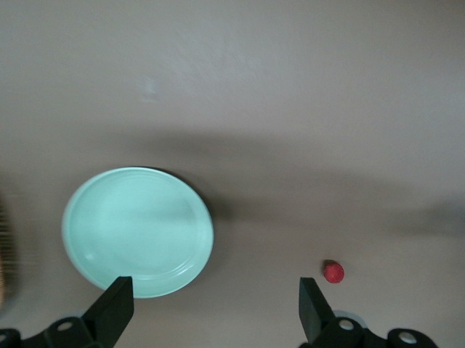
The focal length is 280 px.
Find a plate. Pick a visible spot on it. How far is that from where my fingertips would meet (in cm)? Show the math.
Where the fingertips would meet: at (217, 283), depth ~ 16.4 cm
Plate: at (136, 222), depth ~ 39.9 cm
Ahead = object depth - fingertip depth = 39.9 - 16.4 = 23.5 cm
Right of the fingertips ~ -13.0 cm
Down from the fingertips ~ 0.3 cm
Straight-line distance = sqrt(ahead**2 + right**2 + down**2) = sqrt(23.5**2 + (-13.0)**2 + 0.3**2) = 26.9 cm
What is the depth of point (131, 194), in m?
0.387
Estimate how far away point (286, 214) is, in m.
0.417
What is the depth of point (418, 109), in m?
0.390
